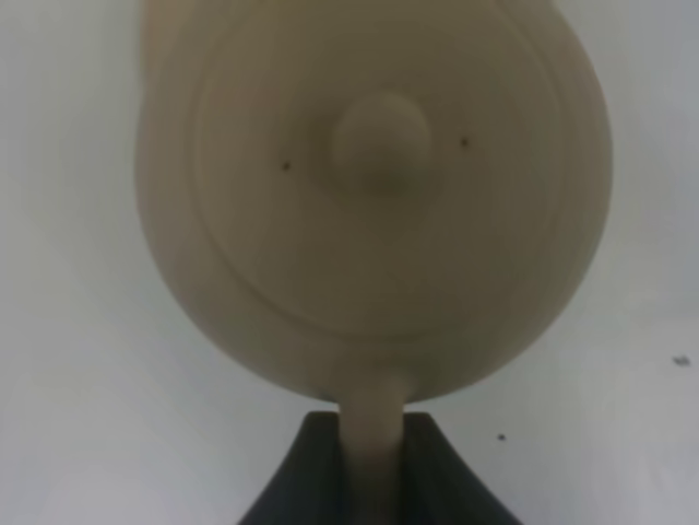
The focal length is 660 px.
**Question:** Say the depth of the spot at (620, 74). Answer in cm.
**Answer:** 19.2

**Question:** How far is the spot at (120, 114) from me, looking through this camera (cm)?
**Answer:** 24.1

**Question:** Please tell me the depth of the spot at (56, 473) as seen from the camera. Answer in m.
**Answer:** 0.295

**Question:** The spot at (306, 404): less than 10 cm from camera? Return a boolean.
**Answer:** False

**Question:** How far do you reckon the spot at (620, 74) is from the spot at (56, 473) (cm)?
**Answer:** 27.4

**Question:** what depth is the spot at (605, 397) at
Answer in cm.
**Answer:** 21.8

